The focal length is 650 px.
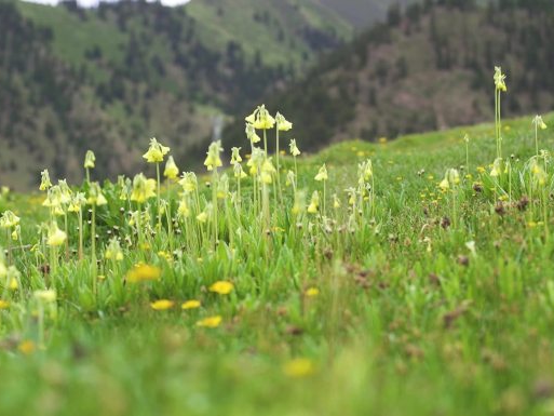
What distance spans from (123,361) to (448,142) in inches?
892

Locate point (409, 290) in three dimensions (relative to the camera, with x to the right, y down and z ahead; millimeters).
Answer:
(892, 551, 4362)

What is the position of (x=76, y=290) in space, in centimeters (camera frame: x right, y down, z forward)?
(-166, 68, 537)

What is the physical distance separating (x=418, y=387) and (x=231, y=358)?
0.91 meters

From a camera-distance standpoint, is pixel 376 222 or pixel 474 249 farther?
pixel 376 222

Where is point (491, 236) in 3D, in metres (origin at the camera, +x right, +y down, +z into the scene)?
(1.80, 0.24, 5.45)

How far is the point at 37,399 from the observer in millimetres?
2478

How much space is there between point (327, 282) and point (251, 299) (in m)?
0.55

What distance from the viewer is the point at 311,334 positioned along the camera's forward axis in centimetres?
406

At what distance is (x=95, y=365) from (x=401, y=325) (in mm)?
1957

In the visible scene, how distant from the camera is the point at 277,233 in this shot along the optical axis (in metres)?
6.21

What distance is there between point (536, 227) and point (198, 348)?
9.89ft

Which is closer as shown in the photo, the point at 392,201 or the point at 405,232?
the point at 405,232

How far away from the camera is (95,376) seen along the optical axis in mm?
2608

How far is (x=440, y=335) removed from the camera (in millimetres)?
3698

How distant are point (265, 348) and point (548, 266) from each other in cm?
206

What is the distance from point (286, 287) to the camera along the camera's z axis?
16.0ft

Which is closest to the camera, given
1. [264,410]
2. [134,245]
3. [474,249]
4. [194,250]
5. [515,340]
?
[264,410]

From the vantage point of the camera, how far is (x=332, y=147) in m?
22.7

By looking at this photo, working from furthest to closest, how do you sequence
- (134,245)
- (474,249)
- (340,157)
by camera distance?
(340,157) > (134,245) > (474,249)

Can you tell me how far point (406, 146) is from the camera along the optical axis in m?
24.5

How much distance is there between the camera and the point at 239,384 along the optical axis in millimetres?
2716

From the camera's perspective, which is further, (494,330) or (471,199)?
(471,199)
